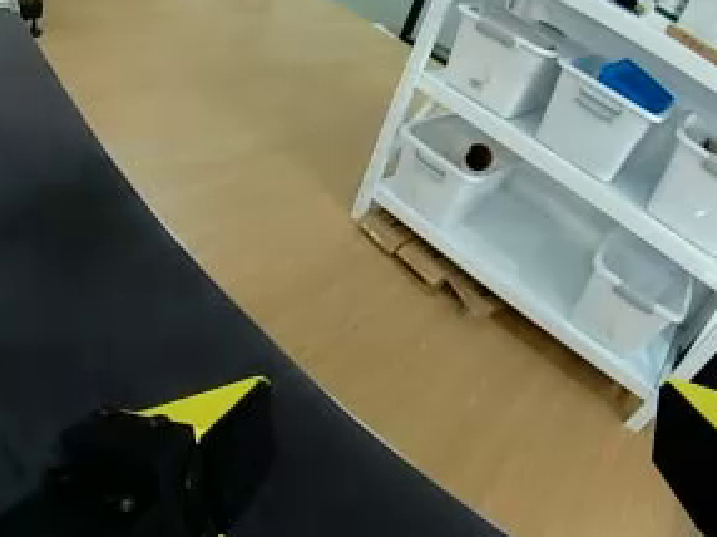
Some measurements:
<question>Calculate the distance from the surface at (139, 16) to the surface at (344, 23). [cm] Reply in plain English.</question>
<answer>A string stretched from the surface at (139, 16) to the surface at (344, 23) would measure 141cm.</answer>
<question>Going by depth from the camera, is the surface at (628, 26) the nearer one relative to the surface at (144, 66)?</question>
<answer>yes</answer>
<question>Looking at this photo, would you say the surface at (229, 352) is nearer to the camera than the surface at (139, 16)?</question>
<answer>yes</answer>
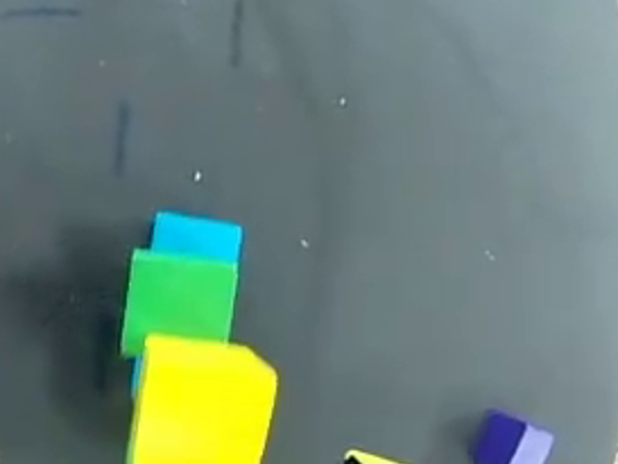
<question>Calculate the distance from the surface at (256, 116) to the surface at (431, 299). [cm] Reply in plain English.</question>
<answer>A string stretched from the surface at (256, 116) to the surface at (431, 299) would measure 12cm.</answer>
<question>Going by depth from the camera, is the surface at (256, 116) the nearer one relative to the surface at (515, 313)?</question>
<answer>yes</answer>
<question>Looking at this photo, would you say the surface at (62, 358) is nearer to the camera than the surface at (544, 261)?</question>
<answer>yes</answer>
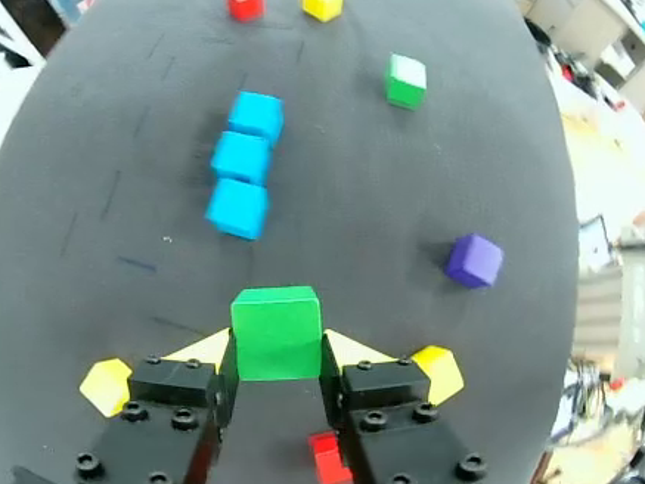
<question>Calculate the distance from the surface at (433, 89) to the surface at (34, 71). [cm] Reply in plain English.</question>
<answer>A string stretched from the surface at (433, 89) to the surface at (34, 71) would measure 173cm.</answer>
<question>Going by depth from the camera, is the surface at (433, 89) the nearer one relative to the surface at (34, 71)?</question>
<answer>yes</answer>
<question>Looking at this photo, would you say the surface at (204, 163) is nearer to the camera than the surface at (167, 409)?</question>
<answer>no</answer>
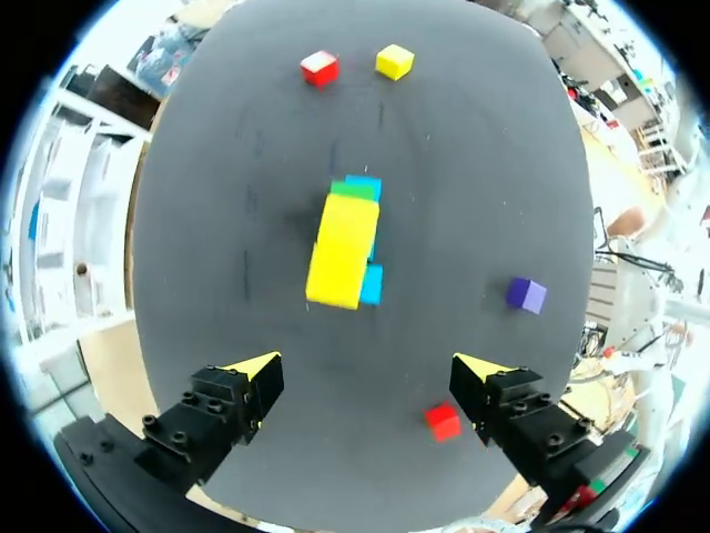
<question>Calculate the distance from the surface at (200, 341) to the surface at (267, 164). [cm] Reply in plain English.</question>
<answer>A string stretched from the surface at (200, 341) to the surface at (267, 164) would measure 22cm.</answer>
